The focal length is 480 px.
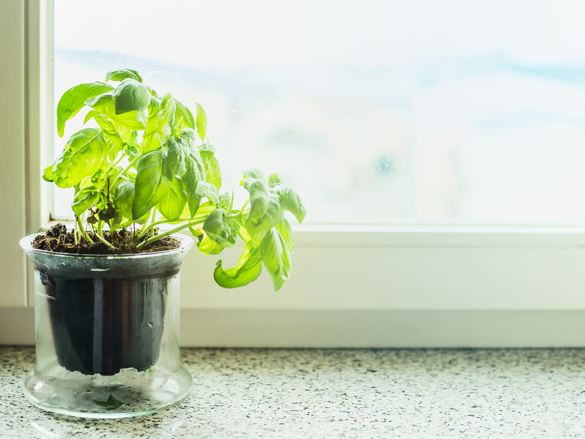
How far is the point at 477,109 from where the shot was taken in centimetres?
83

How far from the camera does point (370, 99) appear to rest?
817 millimetres

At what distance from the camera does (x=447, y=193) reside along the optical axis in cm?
84

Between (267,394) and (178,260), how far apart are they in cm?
22

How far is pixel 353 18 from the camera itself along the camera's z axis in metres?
0.80

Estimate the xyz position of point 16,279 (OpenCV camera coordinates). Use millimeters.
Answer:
(-419, 91, 721)

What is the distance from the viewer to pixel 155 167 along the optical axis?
474 mm

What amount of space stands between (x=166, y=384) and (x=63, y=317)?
156 mm

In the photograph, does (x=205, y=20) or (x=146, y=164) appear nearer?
(x=146, y=164)

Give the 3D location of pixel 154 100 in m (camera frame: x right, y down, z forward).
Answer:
(-0.14, -0.12, 0.50)

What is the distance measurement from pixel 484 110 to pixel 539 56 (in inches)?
5.0

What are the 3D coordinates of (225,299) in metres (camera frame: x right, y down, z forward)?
(-0.11, 0.13, 0.77)

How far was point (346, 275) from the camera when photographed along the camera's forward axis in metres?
0.78

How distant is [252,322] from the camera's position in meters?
0.80

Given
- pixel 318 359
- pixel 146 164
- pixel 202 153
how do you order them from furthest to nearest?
pixel 318 359, pixel 202 153, pixel 146 164

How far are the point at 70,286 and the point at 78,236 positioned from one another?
7 centimetres

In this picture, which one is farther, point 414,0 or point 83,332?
point 414,0

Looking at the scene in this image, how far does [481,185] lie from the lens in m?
0.84

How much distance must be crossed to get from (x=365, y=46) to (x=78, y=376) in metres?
0.65

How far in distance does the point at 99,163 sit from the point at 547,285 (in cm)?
71

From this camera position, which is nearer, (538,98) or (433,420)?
(433,420)

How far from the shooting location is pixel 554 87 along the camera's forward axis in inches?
32.8

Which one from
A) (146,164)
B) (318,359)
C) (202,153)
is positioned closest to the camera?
(146,164)
